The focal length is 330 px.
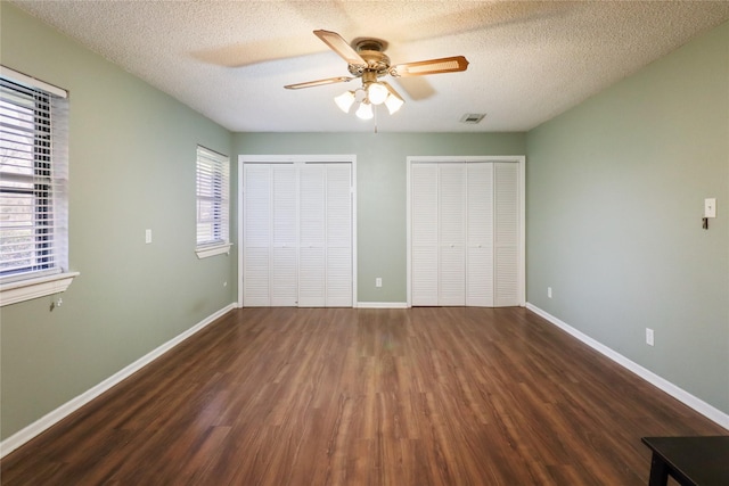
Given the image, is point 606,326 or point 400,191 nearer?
point 606,326

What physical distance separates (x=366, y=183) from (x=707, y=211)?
341cm

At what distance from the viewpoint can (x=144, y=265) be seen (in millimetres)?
2896

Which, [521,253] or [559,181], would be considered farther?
[521,253]

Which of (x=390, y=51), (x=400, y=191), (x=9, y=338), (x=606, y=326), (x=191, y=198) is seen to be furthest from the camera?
(x=400, y=191)

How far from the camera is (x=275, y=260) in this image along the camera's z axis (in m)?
4.74

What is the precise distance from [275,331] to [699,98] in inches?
160

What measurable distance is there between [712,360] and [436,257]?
2.94 meters

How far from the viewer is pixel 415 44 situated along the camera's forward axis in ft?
7.62

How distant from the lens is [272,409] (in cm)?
220

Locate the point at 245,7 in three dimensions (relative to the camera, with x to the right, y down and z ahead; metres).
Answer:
(-0.69, -1.36, 1.92)

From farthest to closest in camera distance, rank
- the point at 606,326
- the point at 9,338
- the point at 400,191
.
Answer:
the point at 400,191 → the point at 606,326 → the point at 9,338

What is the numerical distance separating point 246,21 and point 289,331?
9.53ft

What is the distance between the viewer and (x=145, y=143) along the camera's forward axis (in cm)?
290

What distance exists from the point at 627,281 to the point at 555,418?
4.93 ft

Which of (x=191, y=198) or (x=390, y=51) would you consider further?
(x=191, y=198)

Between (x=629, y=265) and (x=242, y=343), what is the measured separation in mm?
3621

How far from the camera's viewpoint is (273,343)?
3383 mm

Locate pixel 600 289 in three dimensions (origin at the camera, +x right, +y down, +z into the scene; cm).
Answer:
(225, 45, 317)

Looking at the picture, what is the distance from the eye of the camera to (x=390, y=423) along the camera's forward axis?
6.64 feet

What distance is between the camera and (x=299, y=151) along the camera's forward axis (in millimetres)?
4672

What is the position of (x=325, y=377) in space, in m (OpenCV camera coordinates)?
(-0.31, 1.07, 2.64)

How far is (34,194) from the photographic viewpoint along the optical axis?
2.04 meters
